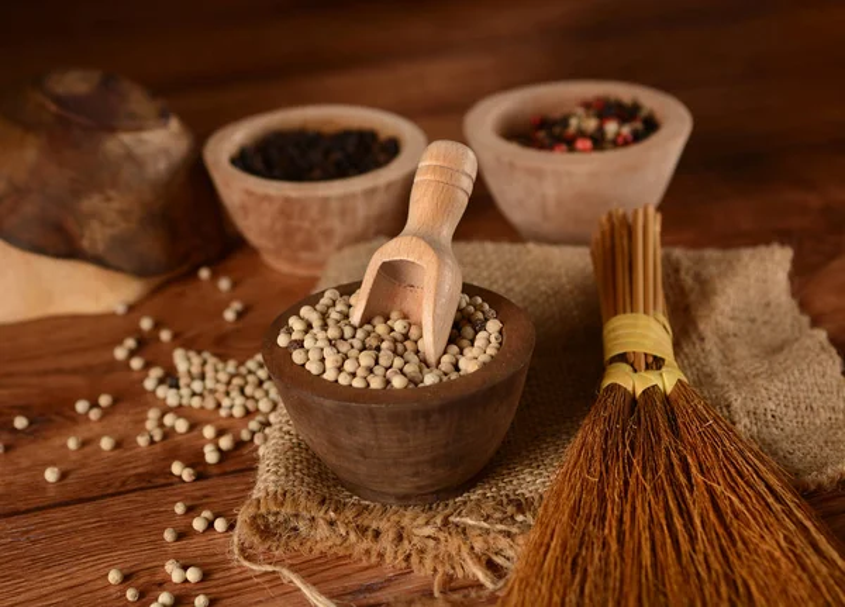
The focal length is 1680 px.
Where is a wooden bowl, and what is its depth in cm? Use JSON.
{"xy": [407, 418], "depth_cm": 52.9}
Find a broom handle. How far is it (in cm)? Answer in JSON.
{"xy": [659, 266], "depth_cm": 63.6}
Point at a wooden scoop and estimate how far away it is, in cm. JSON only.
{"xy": [424, 251], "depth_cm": 55.3}
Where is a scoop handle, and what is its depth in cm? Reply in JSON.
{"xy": [441, 190], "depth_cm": 56.4}
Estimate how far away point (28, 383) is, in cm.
66.3
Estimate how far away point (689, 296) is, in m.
0.664
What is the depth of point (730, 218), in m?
0.769
